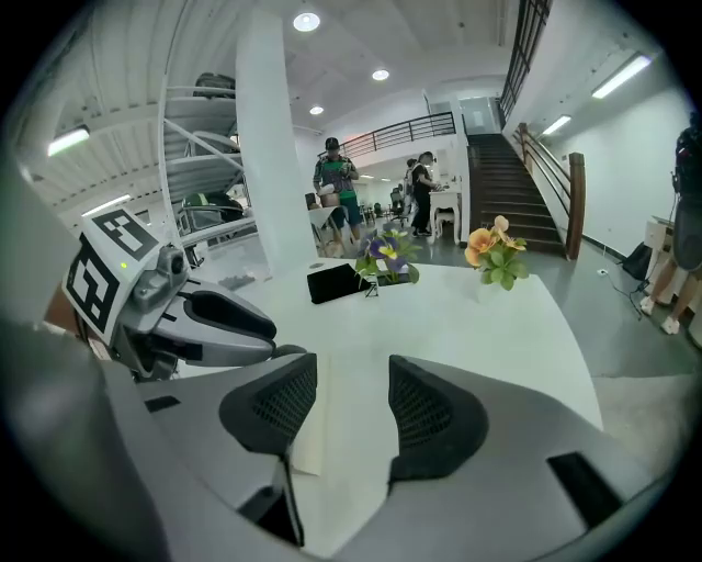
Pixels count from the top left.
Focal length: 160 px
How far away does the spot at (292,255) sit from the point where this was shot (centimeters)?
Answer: 96.5
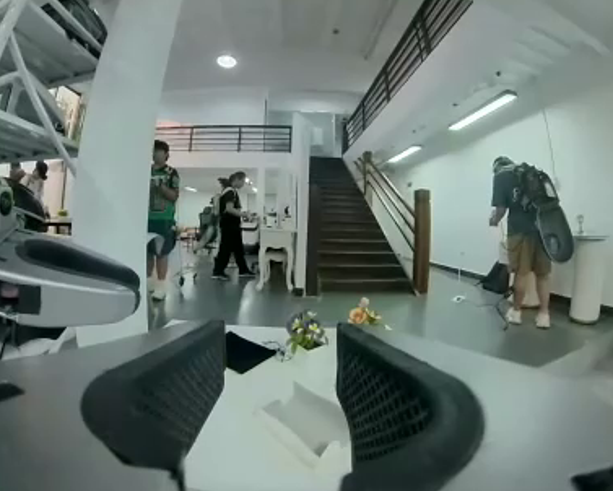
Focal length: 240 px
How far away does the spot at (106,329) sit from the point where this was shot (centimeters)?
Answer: 81.9
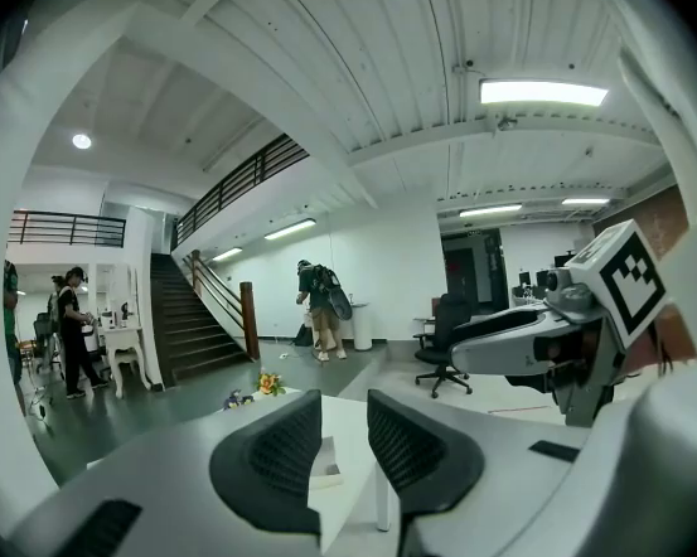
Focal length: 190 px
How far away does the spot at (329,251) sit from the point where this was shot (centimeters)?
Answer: 355.6
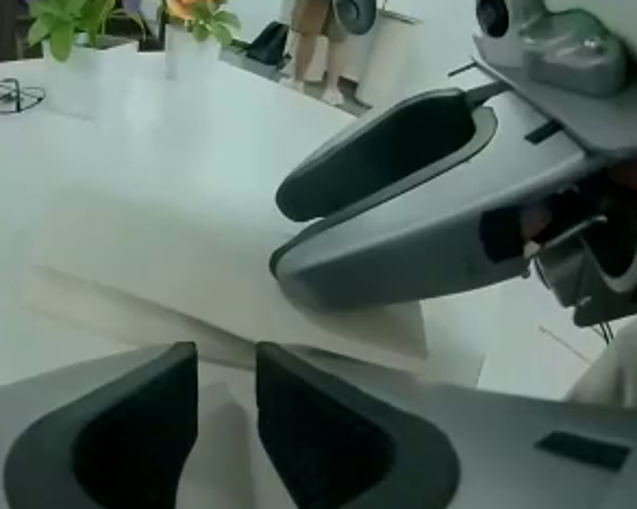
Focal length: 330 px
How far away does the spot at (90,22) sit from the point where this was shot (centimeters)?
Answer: 16.1
